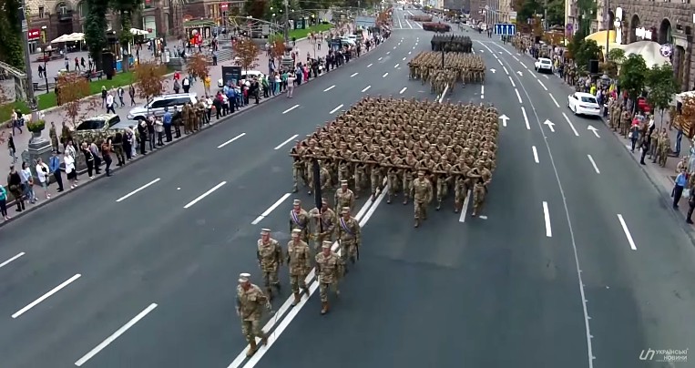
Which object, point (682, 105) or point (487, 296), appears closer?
point (487, 296)

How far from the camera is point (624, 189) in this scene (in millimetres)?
24016

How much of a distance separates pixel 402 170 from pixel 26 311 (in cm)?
1110

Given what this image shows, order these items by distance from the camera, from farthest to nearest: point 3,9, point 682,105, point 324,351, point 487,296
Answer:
point 3,9, point 682,105, point 487,296, point 324,351

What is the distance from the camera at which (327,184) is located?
74.0 ft

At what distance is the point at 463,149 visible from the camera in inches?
880

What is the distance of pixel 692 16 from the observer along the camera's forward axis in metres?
42.7

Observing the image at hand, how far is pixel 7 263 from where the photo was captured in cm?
1755

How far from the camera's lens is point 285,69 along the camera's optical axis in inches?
2194

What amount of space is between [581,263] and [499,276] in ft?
7.39

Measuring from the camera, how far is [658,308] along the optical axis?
14.8 metres

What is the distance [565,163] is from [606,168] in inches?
58.6

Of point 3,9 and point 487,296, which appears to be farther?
point 3,9

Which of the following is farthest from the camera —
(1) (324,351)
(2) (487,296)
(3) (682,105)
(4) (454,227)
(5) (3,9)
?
(5) (3,9)

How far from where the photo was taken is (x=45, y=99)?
4272 centimetres

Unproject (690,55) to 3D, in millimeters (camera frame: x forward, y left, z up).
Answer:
(43219, -20561, 7717)

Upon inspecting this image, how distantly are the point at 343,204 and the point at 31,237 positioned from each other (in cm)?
858

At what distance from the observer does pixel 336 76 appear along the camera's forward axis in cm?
5653

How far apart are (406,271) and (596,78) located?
3733 centimetres

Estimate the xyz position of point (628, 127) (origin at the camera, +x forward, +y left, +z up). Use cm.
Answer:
(3306, -1285, 261)

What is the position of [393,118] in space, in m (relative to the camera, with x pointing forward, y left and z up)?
(27.62, -1.78, 2.49)

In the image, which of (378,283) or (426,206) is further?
(426,206)

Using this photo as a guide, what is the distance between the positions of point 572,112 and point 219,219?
1005 inches
